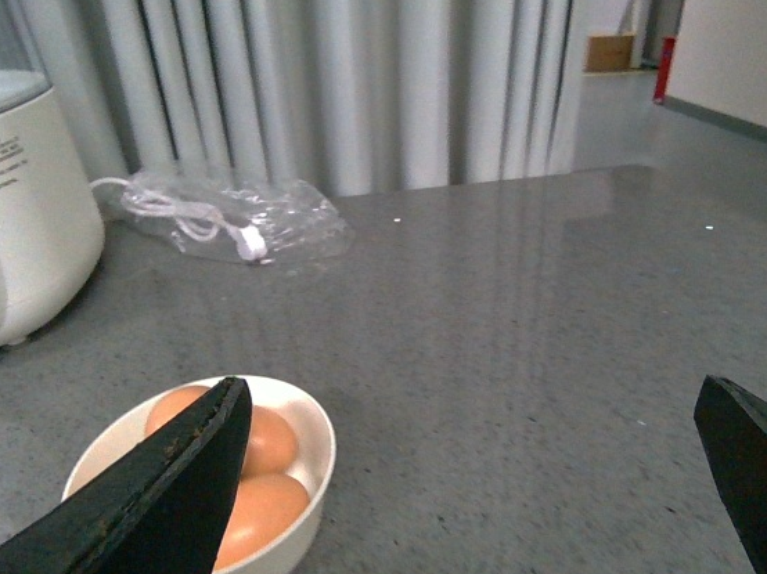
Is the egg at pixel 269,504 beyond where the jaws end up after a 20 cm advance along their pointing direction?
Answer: Nope
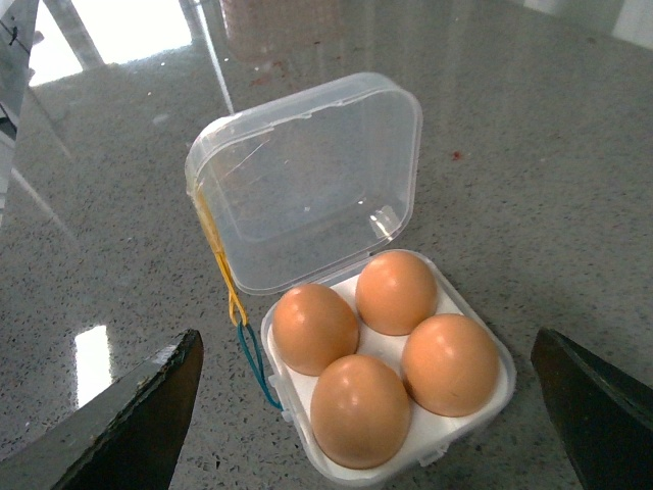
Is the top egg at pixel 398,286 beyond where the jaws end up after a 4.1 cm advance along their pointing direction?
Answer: Yep
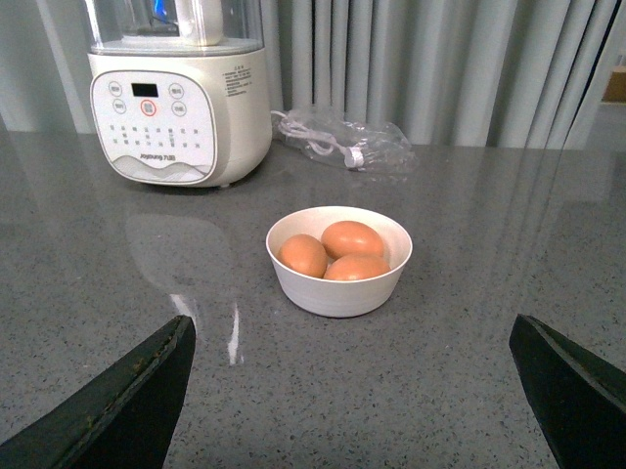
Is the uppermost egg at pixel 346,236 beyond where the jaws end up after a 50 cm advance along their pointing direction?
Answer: Nope
